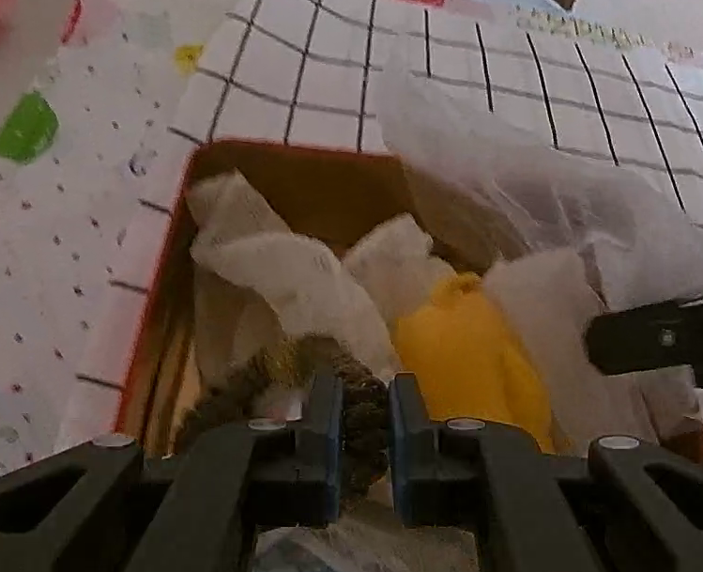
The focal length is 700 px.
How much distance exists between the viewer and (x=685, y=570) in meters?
0.062

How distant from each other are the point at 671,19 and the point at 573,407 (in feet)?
4.023

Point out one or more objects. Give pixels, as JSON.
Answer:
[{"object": "brown fuzzy band", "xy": [278, 372]}]

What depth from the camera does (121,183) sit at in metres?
0.329

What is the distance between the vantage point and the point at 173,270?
9.27 inches

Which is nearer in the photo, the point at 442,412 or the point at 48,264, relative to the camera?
the point at 442,412

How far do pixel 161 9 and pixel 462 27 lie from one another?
0.680 feet

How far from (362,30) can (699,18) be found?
104.2 cm

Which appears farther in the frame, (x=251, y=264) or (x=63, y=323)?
(x=63, y=323)

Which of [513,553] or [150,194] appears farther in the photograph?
[150,194]

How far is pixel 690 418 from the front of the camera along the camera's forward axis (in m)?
0.212

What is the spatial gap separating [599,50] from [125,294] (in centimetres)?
38.3

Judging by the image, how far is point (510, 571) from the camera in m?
0.068

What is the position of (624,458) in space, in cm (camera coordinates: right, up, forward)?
(3.7, -2.4, 9.0)

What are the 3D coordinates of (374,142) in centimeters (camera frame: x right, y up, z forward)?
(1.2, 7.7, 37.1)

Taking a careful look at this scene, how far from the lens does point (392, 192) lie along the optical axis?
282mm

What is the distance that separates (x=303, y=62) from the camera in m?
0.406

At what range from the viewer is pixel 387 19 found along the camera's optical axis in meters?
0.454
